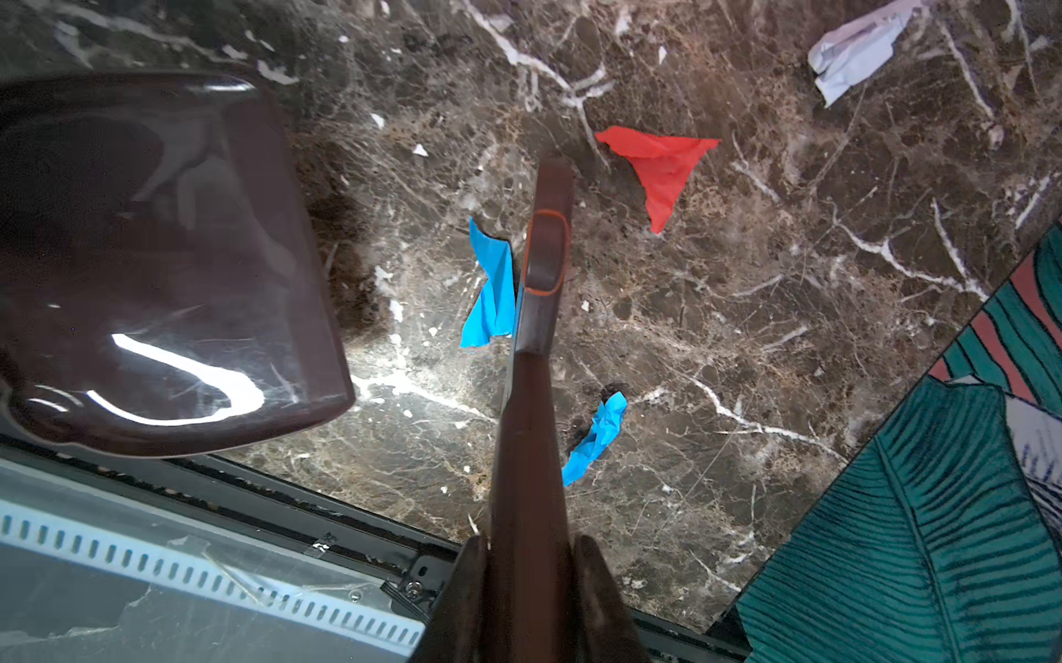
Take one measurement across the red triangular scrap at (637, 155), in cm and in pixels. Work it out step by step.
True span ≈ 6.9 cm
Edge pixels: (601, 132), (685, 185)
Span in pixels = √((685 − 601)² + (185 − 132)²) = 99 px
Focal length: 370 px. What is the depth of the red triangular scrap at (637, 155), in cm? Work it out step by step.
Depth = focal length × true span / span in pixels = 370 × 6.9 / 99 = 25.8 cm
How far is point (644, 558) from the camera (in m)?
0.369
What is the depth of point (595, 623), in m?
0.067
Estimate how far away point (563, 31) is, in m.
0.226
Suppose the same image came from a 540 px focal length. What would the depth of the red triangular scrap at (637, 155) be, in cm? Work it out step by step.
Depth = focal length × true span / span in pixels = 540 × 6.9 / 99 = 37.6 cm
